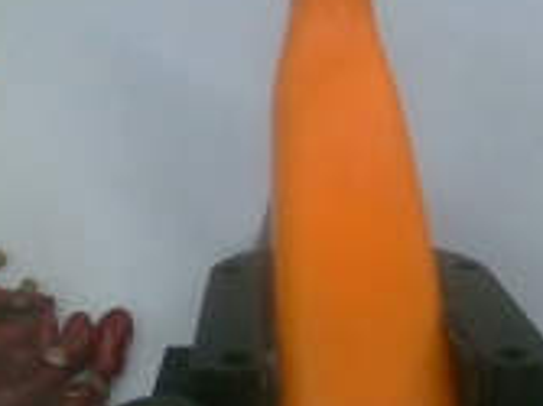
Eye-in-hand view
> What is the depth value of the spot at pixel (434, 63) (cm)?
The camera is 23.5 cm from the spot at pixel (434, 63).
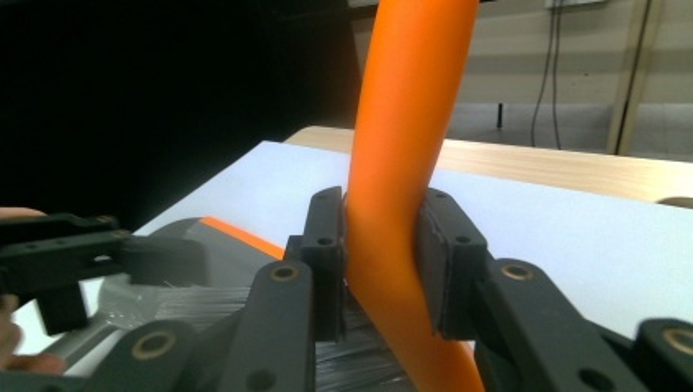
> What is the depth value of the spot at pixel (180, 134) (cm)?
The camera is 81.5 cm from the spot at pixel (180, 134).
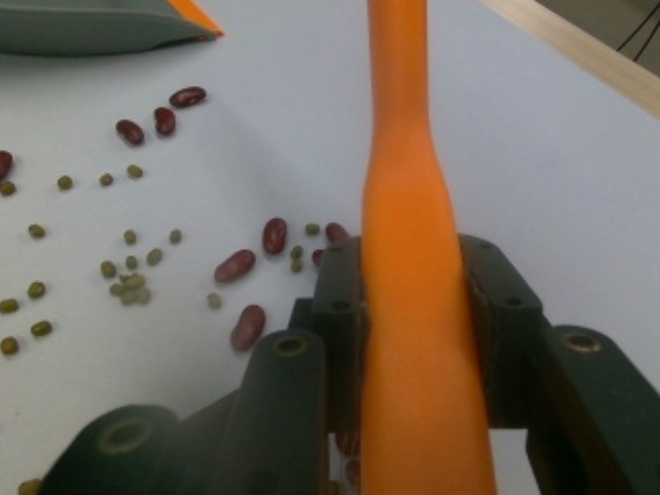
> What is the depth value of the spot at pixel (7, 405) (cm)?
The camera is 13.0 cm from the spot at pixel (7, 405).
